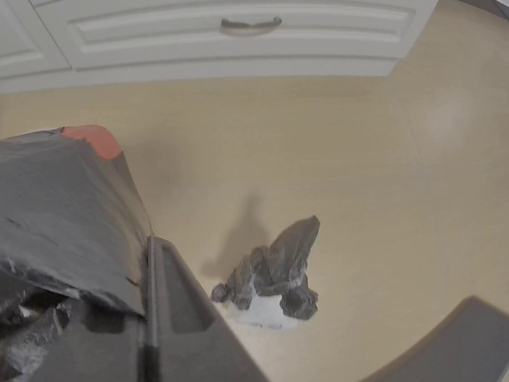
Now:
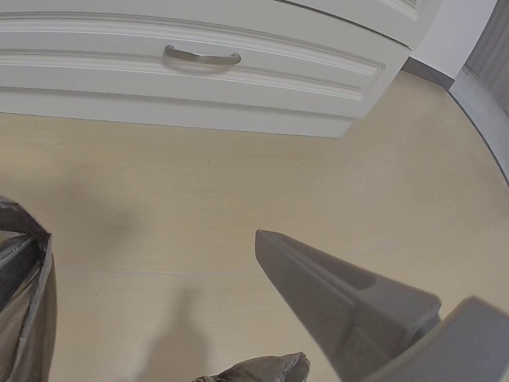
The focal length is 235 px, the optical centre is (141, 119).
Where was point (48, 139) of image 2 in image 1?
[140, 99]
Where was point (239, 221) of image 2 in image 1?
[291, 148]
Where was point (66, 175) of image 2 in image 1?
[159, 123]
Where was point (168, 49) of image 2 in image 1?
[224, 22]
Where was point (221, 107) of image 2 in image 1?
[273, 58]
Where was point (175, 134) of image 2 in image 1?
[238, 83]
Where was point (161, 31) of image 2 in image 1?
[216, 10]
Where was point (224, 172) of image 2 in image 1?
[279, 111]
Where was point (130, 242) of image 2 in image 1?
[210, 165]
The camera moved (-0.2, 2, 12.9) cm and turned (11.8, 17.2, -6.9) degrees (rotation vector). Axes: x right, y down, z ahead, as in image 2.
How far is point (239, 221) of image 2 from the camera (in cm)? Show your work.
In image 1: (291, 148)
Lens distortion: too large to triangulate
Depth ≈ 32.6 cm
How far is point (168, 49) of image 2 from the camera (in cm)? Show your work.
In image 1: (224, 22)
Lens distortion: too large to triangulate
Depth ≈ 31.3 cm
